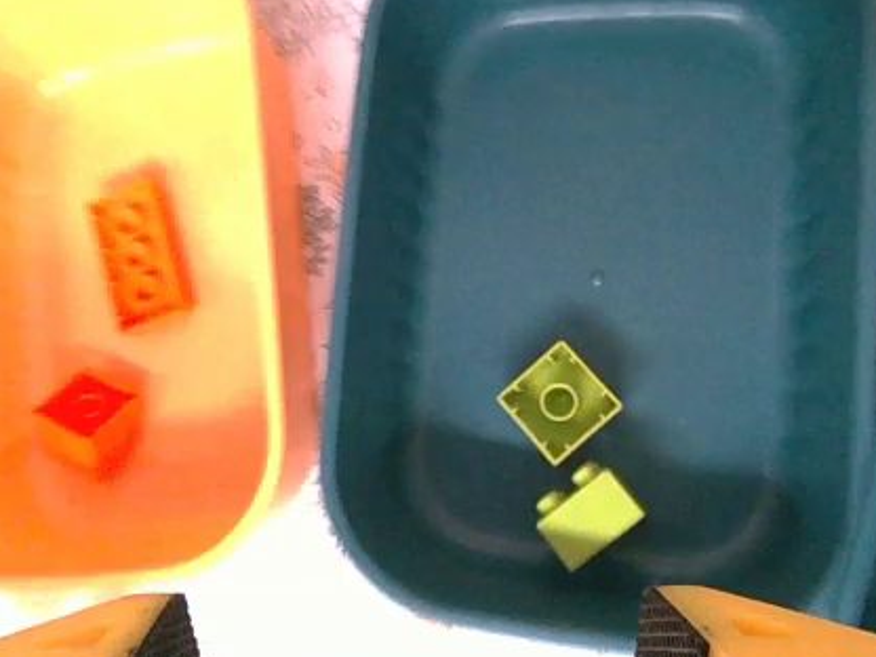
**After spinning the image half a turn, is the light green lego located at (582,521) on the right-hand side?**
No

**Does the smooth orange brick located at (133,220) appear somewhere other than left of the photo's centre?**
No

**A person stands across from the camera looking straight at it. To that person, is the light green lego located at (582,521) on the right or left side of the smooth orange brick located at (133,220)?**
Left

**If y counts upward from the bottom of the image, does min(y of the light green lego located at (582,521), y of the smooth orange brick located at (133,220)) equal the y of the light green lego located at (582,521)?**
Yes

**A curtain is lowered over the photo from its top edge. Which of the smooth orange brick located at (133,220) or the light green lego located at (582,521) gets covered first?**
The smooth orange brick

